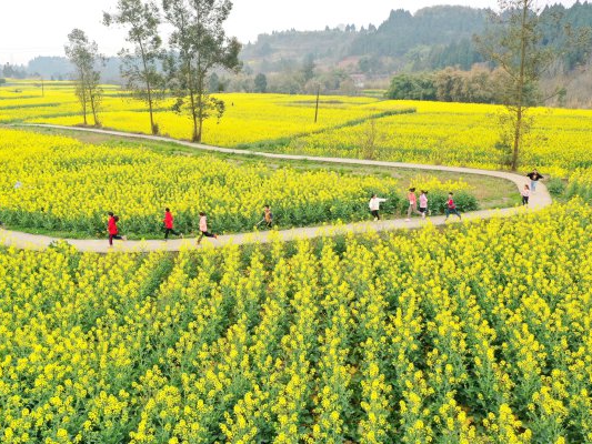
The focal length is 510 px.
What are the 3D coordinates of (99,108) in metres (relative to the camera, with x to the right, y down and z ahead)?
(-27.23, -15.77, 70.33)

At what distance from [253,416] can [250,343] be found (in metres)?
2.84

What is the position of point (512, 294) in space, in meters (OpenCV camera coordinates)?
(5.53, 1.86, 13.18)

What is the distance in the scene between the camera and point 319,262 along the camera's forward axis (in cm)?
1568

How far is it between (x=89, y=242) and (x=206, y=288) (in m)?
6.65

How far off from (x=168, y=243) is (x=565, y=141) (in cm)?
3409

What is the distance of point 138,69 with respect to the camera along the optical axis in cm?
4575

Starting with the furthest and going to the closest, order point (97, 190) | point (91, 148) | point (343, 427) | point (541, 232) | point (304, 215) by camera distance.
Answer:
point (91, 148) → point (97, 190) → point (304, 215) → point (541, 232) → point (343, 427)

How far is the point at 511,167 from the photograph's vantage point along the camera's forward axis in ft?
103

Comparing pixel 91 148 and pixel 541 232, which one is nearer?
pixel 541 232

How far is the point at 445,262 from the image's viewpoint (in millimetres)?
14898

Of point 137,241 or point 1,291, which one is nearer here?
point 1,291

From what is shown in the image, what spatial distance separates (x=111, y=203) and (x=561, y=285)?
17057 millimetres

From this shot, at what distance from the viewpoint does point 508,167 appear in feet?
104

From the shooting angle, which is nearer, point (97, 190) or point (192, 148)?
point (97, 190)

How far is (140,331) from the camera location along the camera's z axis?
36.9 ft

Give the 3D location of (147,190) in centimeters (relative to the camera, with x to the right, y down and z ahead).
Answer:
(-689, -147, 2355)

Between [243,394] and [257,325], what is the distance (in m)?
3.26

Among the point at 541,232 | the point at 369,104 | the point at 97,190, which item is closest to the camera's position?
the point at 541,232

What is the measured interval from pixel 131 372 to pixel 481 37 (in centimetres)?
2682

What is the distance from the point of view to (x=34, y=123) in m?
54.1

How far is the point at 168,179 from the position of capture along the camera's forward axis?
25.7 m

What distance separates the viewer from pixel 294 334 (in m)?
11.6
